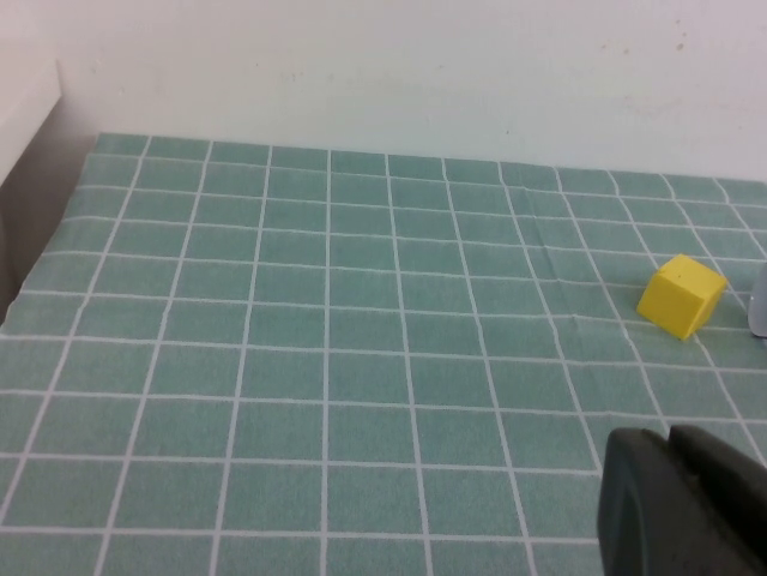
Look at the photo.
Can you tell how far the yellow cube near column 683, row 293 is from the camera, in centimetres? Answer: Approximately 46.1 cm.
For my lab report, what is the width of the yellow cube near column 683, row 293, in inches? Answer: About 1.7 in.
